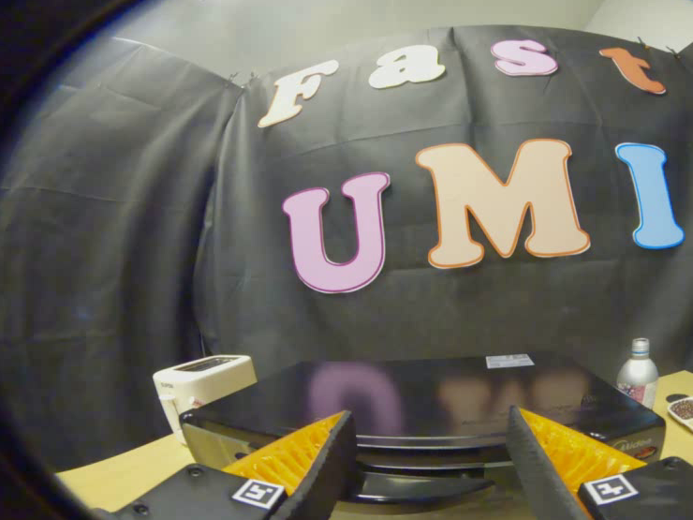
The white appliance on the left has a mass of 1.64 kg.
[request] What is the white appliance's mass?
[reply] The white appliance's mass is 1.64 kg.
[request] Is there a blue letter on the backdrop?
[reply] Yes, there is.
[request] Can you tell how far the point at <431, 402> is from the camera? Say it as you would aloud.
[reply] Twenty centimetres
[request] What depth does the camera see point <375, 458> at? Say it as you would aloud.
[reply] Fourteen centimetres
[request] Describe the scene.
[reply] Two black gripper fingers with orange inner parts reach toward a glossy black appliance on a light wooden table. A white appliance sits to its left and a bottle stands to its right. Behind them hangs a black cloth with colorful letters spelling "Fast UMI".
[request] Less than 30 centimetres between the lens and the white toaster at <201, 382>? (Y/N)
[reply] N
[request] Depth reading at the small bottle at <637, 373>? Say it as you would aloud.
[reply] Twenty-four centimetres
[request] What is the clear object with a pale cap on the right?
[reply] A small bottle.
